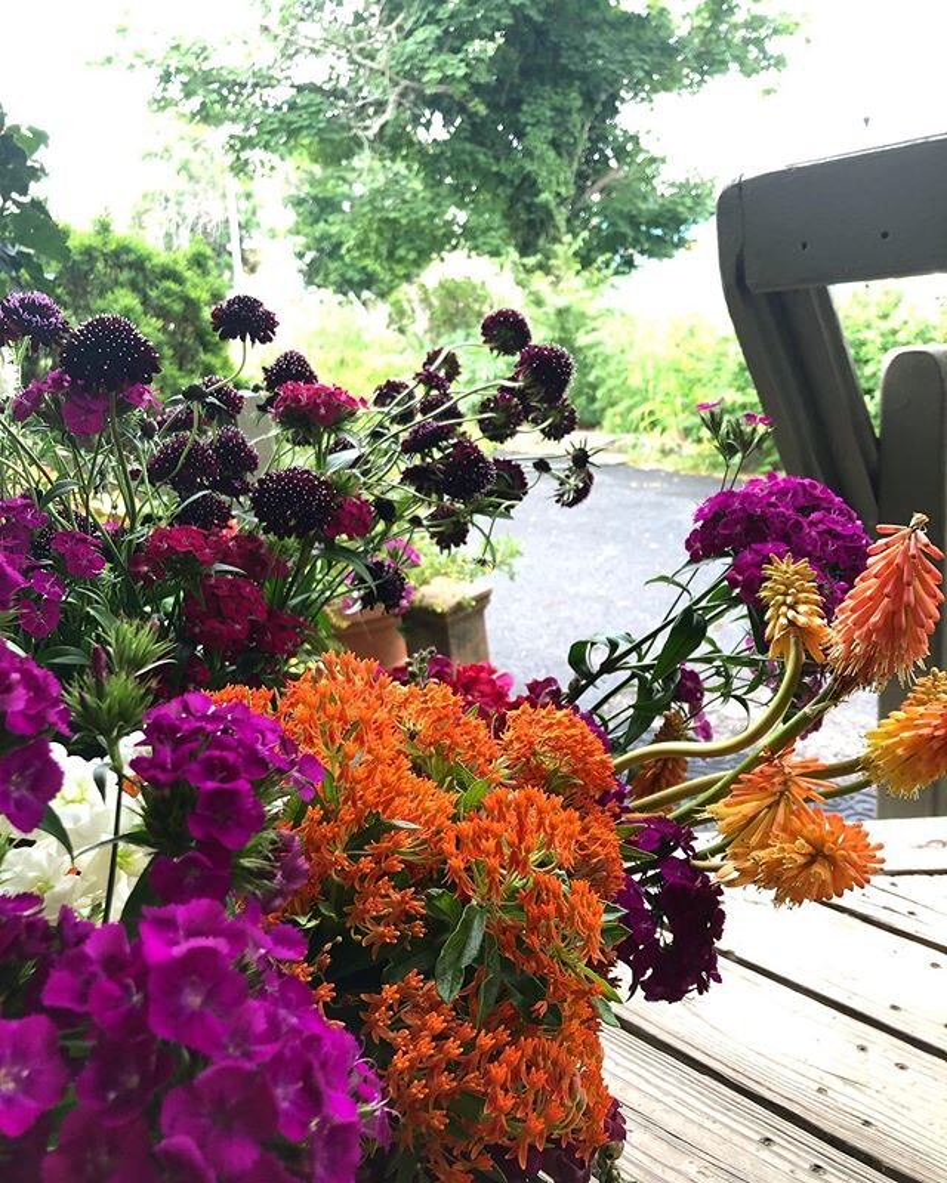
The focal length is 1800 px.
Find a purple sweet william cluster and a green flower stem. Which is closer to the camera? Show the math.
Purple sweet william cluster: at (219, 799), depth ~ 71.3 cm
Green flower stem: at (733, 740), depth ~ 88.9 cm
Compare the depths: 71.3 < 88.9
Closer: purple sweet william cluster
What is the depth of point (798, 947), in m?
1.116
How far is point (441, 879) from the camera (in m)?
0.806
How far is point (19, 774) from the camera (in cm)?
70.4
